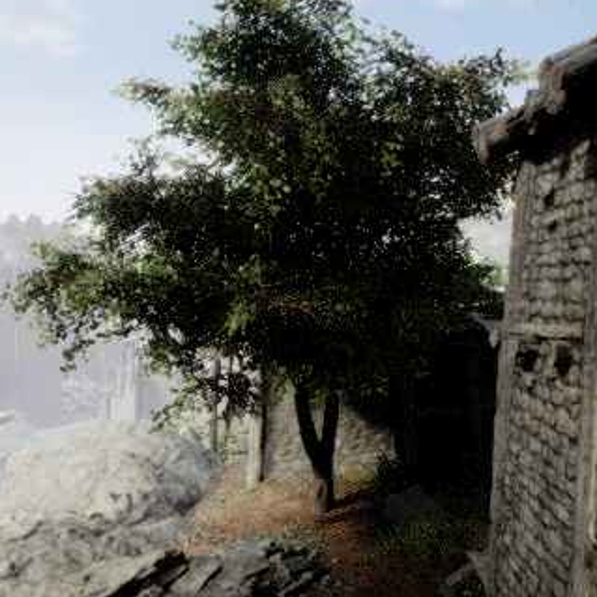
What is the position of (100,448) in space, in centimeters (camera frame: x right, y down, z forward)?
(-714, 568, 2402)

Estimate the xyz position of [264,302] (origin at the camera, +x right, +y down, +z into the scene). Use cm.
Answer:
(-49, 9, 1079)

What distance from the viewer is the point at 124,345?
5756 cm

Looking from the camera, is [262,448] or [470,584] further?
[262,448]

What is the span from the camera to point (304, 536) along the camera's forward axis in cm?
1544

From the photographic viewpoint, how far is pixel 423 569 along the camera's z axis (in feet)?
38.8

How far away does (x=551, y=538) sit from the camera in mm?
6628

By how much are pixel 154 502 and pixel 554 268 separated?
15.1m

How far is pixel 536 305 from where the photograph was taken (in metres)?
7.62

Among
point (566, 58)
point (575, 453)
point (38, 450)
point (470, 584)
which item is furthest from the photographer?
point (38, 450)

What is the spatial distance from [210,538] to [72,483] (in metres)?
5.72

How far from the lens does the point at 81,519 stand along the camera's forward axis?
15922 millimetres

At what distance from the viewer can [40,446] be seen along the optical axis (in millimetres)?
25063

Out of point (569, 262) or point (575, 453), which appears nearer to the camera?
point (575, 453)

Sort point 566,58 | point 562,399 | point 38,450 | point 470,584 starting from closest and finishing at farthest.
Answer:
1. point 566,58
2. point 562,399
3. point 470,584
4. point 38,450

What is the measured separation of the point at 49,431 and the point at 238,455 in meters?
28.4

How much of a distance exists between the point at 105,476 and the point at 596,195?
18.0 m

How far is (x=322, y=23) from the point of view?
44.4 ft

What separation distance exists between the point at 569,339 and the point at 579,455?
1.37 meters

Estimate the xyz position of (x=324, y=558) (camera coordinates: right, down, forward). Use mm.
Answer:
(689, 5936, 13558)

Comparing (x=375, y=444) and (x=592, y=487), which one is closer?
(x=592, y=487)

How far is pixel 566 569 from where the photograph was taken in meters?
6.22

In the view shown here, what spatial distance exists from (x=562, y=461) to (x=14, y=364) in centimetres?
7948
